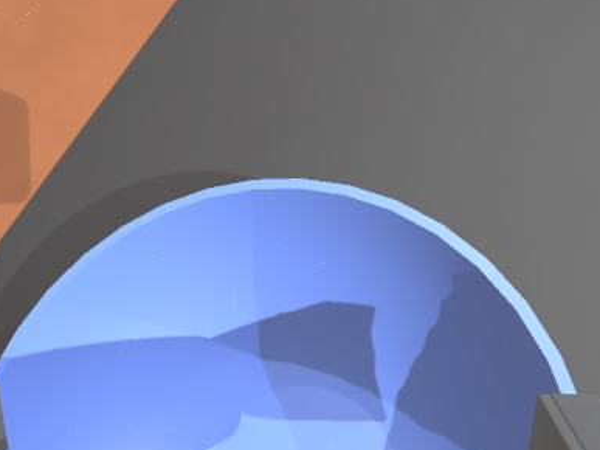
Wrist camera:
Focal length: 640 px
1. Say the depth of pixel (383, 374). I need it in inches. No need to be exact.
8 inches
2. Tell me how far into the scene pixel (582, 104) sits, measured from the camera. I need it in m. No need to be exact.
0.23 metres
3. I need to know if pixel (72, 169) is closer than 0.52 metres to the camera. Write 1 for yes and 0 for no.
1
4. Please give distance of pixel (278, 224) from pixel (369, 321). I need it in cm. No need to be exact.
4 centimetres
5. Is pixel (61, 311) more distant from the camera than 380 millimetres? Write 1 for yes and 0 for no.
0
